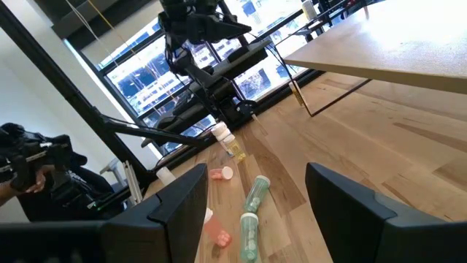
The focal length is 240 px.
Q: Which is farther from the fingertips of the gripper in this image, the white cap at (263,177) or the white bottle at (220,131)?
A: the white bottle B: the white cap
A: A
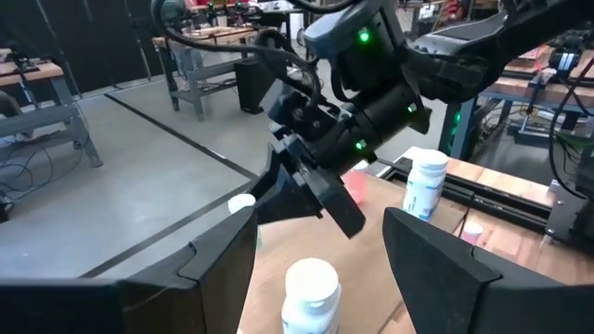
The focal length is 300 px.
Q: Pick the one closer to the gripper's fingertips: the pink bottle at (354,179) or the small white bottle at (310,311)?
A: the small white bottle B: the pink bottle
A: A
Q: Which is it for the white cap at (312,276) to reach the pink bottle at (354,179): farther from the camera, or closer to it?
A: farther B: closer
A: A
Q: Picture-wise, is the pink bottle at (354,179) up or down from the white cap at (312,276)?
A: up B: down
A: A
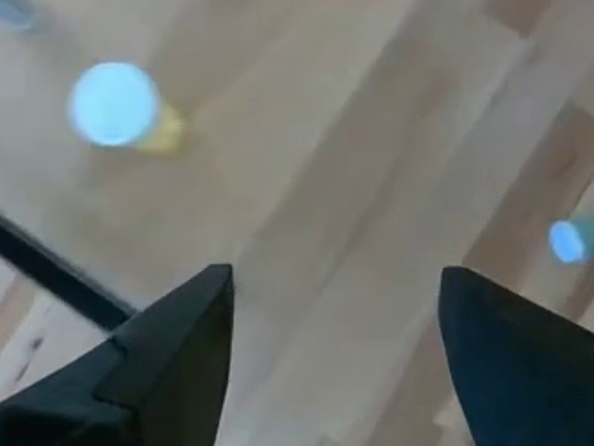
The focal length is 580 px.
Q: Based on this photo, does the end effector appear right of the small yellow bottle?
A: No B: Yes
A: B
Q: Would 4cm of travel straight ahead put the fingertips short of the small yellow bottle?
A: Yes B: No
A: A
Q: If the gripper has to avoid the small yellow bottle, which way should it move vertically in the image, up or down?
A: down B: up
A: A
